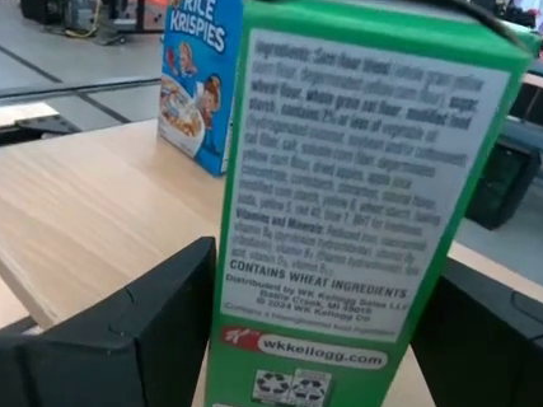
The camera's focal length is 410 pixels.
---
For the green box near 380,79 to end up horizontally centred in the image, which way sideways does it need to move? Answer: Left.
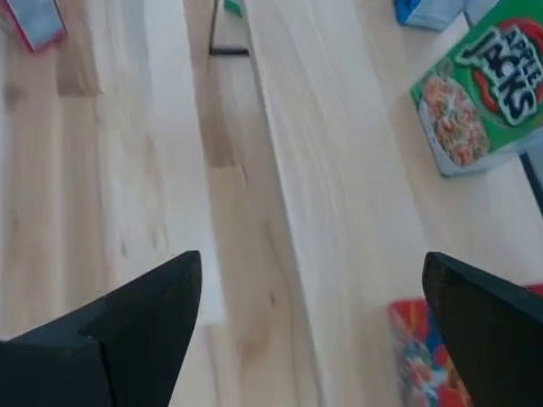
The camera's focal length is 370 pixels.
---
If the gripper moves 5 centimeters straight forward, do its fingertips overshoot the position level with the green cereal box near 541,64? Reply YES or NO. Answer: NO.
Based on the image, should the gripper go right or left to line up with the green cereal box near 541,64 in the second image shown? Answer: Right.
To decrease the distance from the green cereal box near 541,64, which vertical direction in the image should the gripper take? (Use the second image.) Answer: Up.
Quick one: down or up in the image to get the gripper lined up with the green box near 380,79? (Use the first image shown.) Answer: Up.
